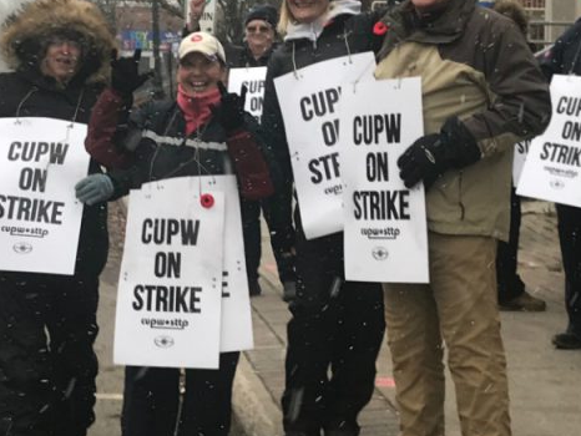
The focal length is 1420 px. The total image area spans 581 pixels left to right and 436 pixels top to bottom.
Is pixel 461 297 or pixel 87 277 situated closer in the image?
pixel 461 297

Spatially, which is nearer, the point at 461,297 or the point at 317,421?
the point at 461,297

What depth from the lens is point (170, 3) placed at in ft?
162

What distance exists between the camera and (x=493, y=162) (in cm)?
499

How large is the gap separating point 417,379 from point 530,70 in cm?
120

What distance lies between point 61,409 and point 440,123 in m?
2.39

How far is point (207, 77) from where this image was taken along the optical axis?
5.66 meters

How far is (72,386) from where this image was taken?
6.32 metres

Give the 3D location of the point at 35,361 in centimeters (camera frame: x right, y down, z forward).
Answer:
(-108, 61, 604)

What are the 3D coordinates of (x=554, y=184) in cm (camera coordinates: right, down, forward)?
(147, -18, 791)

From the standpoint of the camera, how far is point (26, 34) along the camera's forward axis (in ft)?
20.1

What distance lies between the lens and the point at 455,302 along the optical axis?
16.3ft

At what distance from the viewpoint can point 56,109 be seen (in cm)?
615

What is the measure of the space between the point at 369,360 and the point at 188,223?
98cm

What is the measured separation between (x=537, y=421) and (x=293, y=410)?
1.25m

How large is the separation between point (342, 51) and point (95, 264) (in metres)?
1.45

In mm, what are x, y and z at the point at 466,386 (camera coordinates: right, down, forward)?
(610, 584, 4947)

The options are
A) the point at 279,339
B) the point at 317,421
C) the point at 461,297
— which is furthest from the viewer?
the point at 279,339

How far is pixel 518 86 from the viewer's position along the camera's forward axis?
4.91m

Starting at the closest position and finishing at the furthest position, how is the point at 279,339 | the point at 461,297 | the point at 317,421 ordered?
the point at 461,297 < the point at 317,421 < the point at 279,339

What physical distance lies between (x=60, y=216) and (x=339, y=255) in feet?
3.99

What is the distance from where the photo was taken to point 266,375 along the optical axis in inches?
294

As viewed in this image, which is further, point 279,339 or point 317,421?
point 279,339
